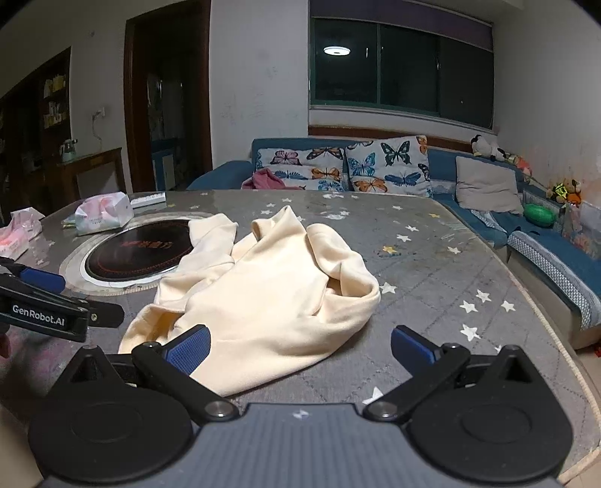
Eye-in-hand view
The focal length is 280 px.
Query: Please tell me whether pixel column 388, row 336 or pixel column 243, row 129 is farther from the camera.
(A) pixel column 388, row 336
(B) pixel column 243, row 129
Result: (B)
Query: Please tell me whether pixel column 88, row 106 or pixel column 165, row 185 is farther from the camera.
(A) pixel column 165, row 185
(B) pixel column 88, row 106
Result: (A)
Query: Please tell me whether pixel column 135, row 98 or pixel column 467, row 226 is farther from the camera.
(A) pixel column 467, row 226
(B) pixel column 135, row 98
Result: (B)
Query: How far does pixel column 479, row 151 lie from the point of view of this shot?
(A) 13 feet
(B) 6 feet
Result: (B)
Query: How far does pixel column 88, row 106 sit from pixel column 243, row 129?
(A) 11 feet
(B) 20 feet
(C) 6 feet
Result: (C)
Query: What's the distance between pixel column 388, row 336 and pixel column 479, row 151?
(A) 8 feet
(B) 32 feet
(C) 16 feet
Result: (A)
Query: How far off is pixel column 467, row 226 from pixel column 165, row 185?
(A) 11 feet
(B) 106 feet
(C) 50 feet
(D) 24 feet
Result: (A)
